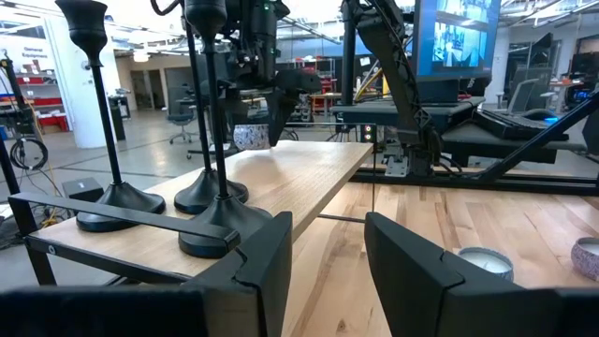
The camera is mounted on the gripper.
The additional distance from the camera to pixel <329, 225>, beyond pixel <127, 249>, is 340 mm.
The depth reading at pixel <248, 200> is 325 mm.
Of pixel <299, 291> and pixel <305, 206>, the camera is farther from pixel <299, 291>.
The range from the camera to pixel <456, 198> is 696 mm.
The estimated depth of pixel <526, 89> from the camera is 2099 mm.
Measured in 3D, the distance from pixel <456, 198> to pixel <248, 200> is 556 mm.
